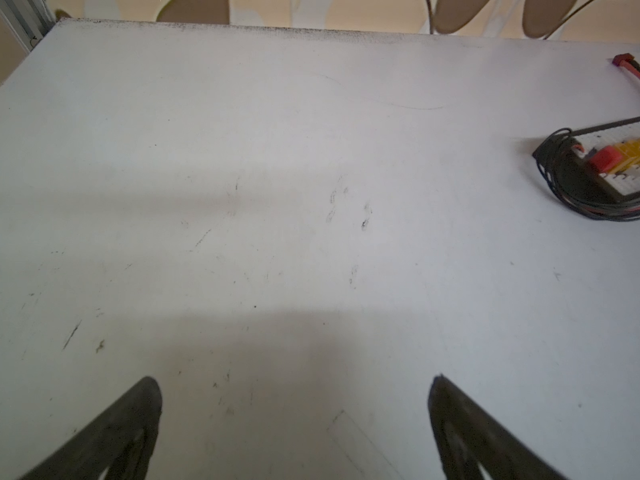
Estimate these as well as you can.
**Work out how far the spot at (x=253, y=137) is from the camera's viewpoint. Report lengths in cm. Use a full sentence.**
The spot at (x=253, y=137) has a depth from the camera of 22.3 centimetres.

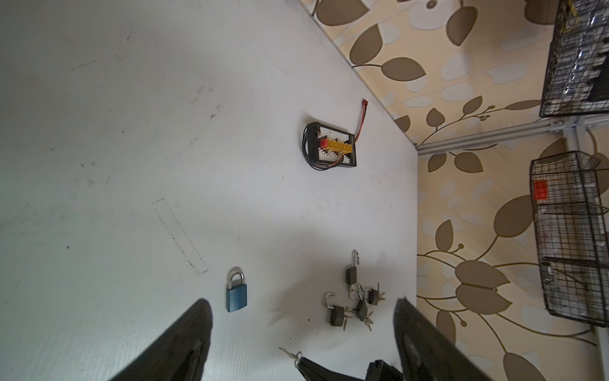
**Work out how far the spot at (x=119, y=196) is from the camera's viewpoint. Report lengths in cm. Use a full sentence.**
The spot at (x=119, y=196) has a depth from the camera of 19.4 centimetres.

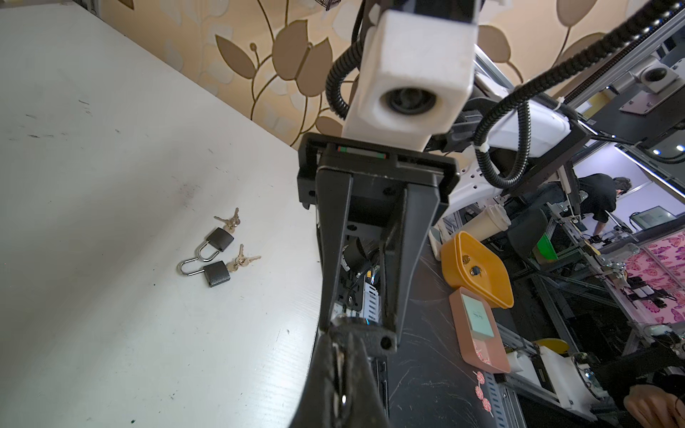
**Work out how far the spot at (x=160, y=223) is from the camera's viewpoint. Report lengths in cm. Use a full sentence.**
The spot at (x=160, y=223) has a depth from the camera of 36.7 centimetres.

